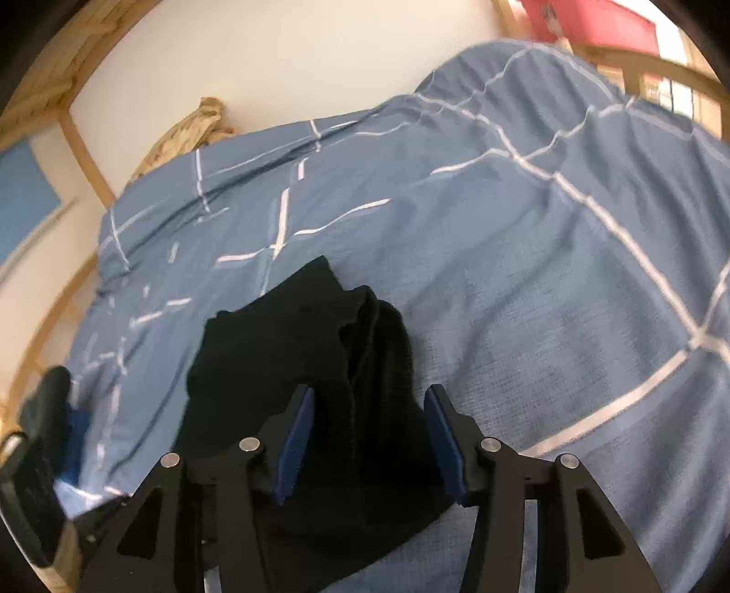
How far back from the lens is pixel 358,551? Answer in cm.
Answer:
Depth: 9.5 centimeters.
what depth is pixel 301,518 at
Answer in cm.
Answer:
The depth is 10.8 centimeters.
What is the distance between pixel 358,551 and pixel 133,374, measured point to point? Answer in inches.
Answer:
roughly 15.5 inches
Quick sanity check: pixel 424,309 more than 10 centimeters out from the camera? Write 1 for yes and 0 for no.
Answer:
1
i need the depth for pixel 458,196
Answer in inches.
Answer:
Roughly 9.6 inches.
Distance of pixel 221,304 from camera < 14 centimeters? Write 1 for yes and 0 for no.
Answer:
0
